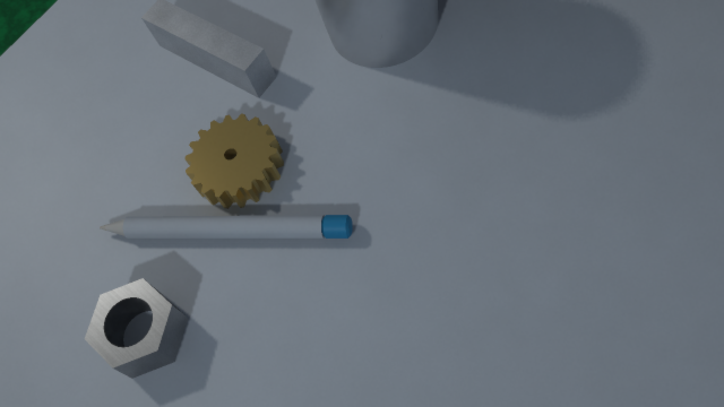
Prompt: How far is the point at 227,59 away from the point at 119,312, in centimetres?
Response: 12

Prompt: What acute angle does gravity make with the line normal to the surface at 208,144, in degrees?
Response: 0

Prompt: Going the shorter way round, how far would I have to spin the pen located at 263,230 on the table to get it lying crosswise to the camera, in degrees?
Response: 4

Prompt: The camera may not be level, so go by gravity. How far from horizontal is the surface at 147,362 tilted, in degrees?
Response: 90

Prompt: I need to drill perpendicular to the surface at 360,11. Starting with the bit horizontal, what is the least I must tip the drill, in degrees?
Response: 1

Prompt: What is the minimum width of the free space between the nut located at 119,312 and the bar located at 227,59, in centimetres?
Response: 10

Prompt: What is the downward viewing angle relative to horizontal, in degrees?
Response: 61

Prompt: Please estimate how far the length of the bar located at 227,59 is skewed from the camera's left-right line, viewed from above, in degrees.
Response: 35

